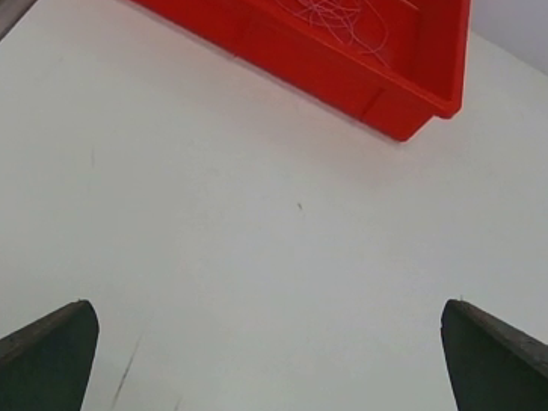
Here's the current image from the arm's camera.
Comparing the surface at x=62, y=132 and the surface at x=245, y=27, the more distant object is the surface at x=245, y=27.
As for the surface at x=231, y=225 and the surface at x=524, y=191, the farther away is the surface at x=524, y=191.
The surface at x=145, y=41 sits 22.5 inches from the camera.
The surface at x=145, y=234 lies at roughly 18.2 inches from the camera.
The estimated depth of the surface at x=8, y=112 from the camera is 18.6 inches.
